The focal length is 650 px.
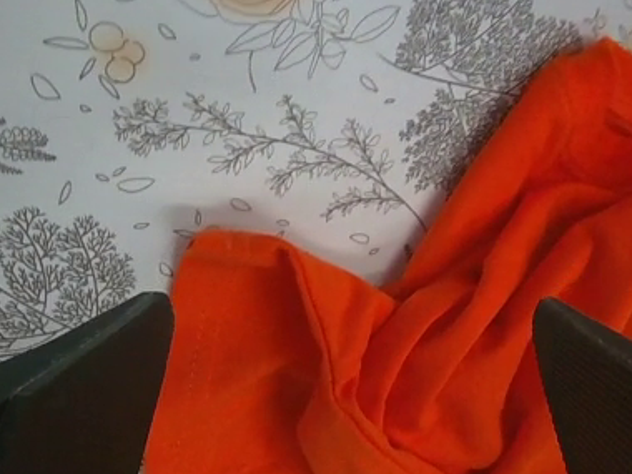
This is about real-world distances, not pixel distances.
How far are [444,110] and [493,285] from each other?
6.9 centimetres

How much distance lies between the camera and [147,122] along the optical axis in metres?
0.204

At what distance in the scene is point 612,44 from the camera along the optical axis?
0.257 metres

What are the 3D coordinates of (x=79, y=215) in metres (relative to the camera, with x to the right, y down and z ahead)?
(-0.073, -0.007, 0.205)

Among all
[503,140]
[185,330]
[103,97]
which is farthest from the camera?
[503,140]

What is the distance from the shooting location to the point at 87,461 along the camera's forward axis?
107 millimetres

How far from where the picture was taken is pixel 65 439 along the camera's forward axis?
0.326 ft

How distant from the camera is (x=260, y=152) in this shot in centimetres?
22.3

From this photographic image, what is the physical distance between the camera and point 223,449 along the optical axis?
0.255 metres

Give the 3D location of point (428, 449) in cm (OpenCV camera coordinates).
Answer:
(4.4, 8.2, 25.1)

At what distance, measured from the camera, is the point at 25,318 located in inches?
8.25

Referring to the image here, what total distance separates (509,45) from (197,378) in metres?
0.173

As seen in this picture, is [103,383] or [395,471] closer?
[103,383]

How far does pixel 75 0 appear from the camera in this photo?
184 mm

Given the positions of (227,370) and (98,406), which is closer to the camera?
(98,406)

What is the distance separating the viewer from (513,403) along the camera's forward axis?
0.265 m

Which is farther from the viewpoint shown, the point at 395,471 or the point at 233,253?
the point at 395,471

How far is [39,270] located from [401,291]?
130 mm

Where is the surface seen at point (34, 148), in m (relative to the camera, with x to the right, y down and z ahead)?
(-0.082, -0.026, 0.193)

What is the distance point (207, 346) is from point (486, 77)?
0.147m

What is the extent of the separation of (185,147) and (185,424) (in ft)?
0.336

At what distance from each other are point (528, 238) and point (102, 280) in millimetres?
159

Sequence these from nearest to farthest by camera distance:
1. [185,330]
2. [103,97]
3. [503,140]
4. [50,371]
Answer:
[50,371]
[103,97]
[185,330]
[503,140]
